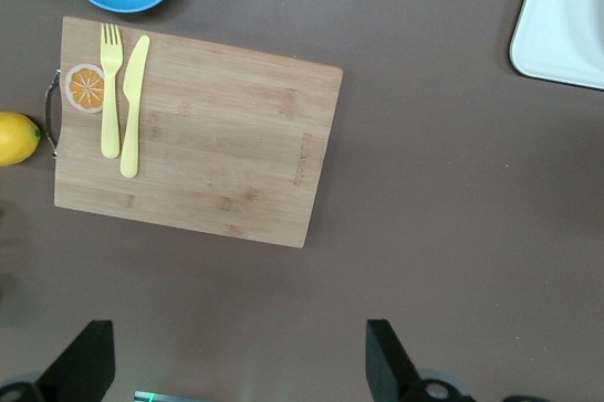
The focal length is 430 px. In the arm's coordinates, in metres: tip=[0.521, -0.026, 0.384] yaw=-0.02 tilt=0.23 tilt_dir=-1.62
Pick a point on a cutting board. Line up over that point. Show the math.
Cutting board: pixel (236, 120)
Where the gripper would land: (260, 122)
Offset right in the picture ~ -0.029 m
Offset up in the picture ~ 0.002 m
Picture right, in the arm's axes = (cos(yaw), sin(yaw)) = (cos(-0.02), sin(-0.02)) = (1.000, -0.020)
Picture up, in the arm's axes = (-sin(yaw), cos(yaw)) = (0.020, 1.000)
Move = offset right * picture right + offset up * picture up = -0.029 * (1.000, -0.020) + 0.002 * (0.020, 1.000) = (-0.029, 0.003) m
Target = tip + move = (0.521, -0.026) + (-0.029, 0.003) = (0.492, -0.023) m
Length of the move = sqrt((-0.029)**2 + 0.003**2) = 0.029 m
Lined up to begin with (within 0.02 m)? 0.029 >= 0.02, so no
